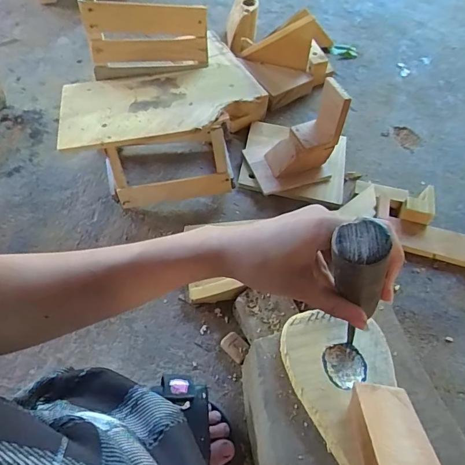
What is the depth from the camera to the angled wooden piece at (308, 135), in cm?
76.4
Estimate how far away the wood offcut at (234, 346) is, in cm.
61.1
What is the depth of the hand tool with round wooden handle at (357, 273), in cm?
34.3
